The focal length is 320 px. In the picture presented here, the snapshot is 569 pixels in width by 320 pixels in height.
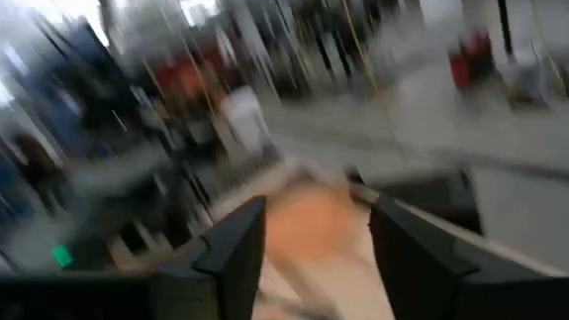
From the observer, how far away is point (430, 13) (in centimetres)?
354.3

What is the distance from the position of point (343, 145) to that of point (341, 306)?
88.50 inches

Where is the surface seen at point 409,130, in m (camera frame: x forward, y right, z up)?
(2.512, 0.983, 0.235)

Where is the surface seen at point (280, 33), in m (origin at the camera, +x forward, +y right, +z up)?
(3.472, -0.044, 1.388)

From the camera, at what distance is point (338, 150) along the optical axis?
2.613m

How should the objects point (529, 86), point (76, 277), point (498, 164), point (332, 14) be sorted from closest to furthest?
point (76, 277) → point (498, 164) → point (529, 86) → point (332, 14)

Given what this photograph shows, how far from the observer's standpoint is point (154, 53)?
3.005 meters

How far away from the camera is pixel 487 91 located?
258.7 cm

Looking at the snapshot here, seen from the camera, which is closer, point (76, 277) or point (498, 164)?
point (76, 277)

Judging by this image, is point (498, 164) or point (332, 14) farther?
point (332, 14)

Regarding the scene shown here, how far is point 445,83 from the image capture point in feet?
9.895

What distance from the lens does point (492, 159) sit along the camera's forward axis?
1872 mm

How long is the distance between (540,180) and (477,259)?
200.5 cm

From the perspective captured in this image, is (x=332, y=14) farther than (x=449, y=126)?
Yes

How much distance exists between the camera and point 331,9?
3471 mm

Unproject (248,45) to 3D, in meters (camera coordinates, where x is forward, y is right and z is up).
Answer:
(3.454, -0.388, 1.250)

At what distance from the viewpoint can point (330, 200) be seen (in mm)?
725

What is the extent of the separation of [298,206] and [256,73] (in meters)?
3.013

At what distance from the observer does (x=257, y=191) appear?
0.883 m

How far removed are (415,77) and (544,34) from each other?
1.093 m

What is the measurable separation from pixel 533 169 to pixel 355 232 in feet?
5.351

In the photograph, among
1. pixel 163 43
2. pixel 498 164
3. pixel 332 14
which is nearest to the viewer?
pixel 498 164

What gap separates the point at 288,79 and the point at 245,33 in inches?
26.93
